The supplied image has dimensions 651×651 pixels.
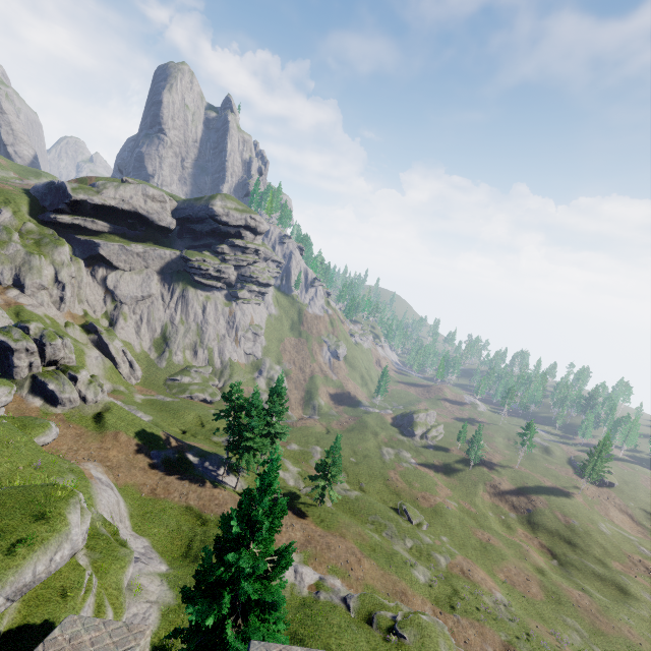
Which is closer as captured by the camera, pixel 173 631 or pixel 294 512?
pixel 173 631

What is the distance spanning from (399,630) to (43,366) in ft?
148

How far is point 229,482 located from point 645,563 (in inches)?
2777

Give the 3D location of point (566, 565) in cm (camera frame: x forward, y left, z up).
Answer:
(5288, -3908, -3891)

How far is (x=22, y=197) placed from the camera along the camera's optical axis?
210 ft

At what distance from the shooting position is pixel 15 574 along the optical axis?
44.3 feet

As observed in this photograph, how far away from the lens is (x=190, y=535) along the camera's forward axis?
30641mm

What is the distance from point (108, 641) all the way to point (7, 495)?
55.1 ft

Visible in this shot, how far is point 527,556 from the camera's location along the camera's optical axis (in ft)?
165

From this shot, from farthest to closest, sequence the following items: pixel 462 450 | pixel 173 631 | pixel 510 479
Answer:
pixel 462 450
pixel 510 479
pixel 173 631

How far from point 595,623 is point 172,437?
57.8m

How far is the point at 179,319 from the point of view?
7638cm

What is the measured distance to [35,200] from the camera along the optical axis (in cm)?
6625

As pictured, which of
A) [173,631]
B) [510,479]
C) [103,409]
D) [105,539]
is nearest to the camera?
[173,631]

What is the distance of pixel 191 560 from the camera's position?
1077 inches

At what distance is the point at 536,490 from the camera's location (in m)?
69.4

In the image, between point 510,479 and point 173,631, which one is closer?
point 173,631

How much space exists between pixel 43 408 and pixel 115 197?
165ft

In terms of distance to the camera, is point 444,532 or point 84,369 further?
point 444,532

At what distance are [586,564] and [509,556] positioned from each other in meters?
16.2

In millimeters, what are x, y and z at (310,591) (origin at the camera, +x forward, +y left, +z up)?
(27531, 1248, -22498)

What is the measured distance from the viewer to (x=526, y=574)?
46.2 meters

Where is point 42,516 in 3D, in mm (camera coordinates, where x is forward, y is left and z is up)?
(15305, 13320, -8968)
